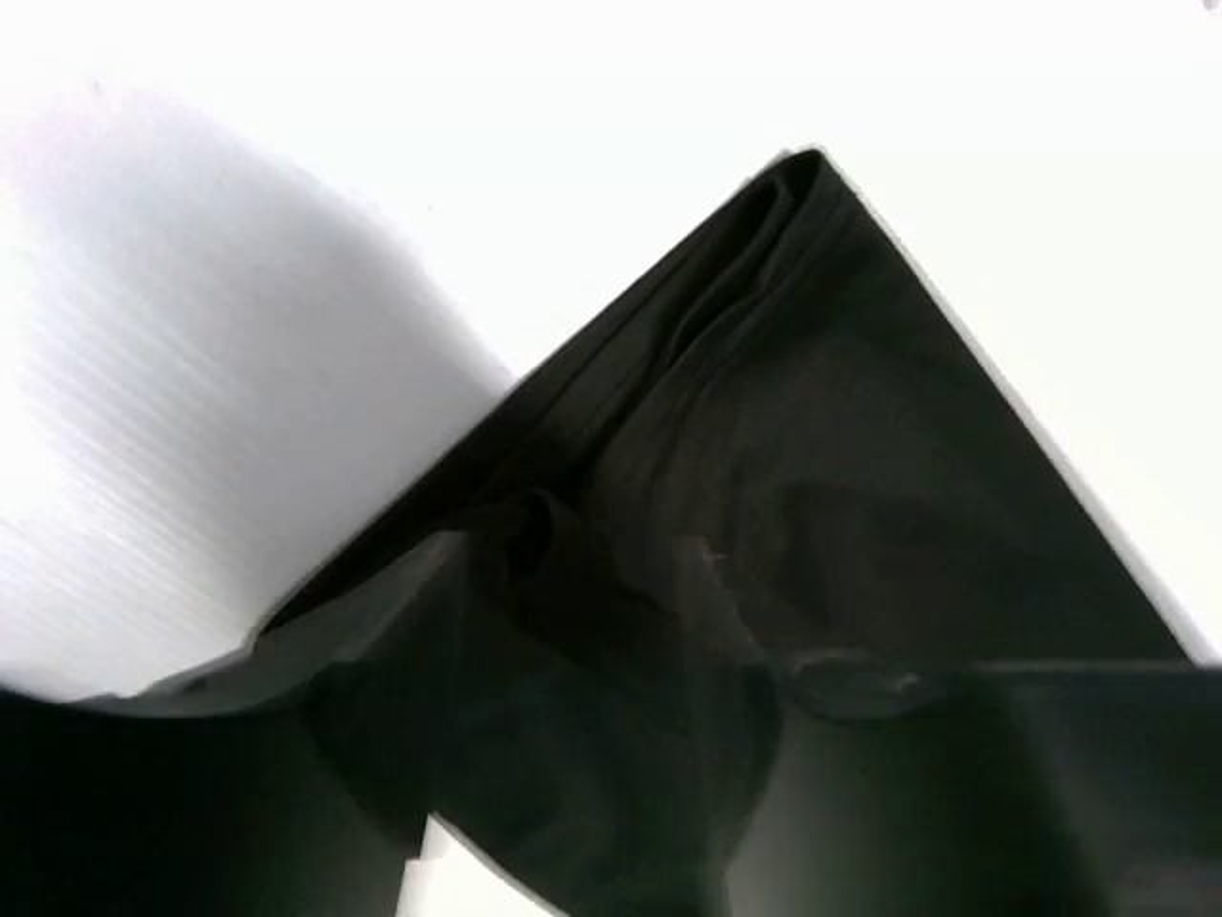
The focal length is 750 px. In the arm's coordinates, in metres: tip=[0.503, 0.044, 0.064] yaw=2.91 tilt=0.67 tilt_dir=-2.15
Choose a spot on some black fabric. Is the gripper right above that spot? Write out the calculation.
Black fabric: at (774, 405)
Spot straight below the gripper: (529, 484)
Error right in the image ≈ 0.068 m
Error up in the image ≈ 0.018 m
Image right, in the arm's axes = (cos(yaw), sin(yaw)) = (cos(2.91), sin(2.91)) = (-0.973, 0.230)
Image up, in the arm's axes = (-sin(yaw), cos(yaw)) = (-0.230, -0.973)
Move = error right × image right + error up × image up = 0.068 × (-0.973, 0.230) + 0.018 × (-0.230, -0.973) = (-0.070, -0.002) m
Target = tip + move = (0.503, 0.044) + (-0.070, -0.002) = (0.433, 0.042) m
Length of the move = √((-0.070)² + (-0.002)²) = 0.070 m
Lined up (within 0.02 m)? 0.070 ≥ 0.02, so no
